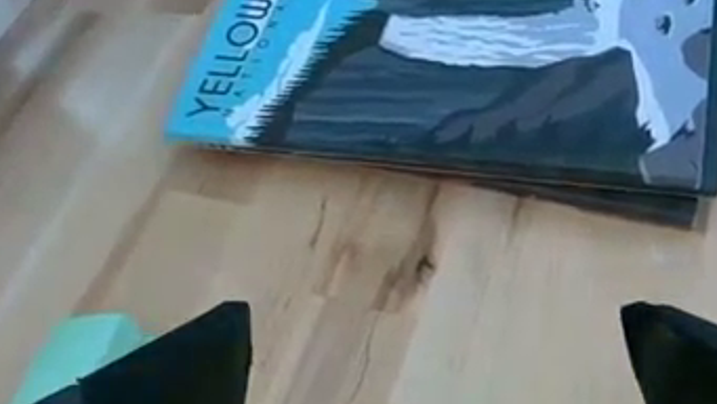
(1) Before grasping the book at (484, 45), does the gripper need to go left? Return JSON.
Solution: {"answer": false}
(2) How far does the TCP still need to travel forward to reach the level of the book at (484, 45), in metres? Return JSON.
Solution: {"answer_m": 0.203}
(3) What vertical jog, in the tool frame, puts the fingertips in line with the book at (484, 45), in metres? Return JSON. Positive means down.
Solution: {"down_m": -0.027}
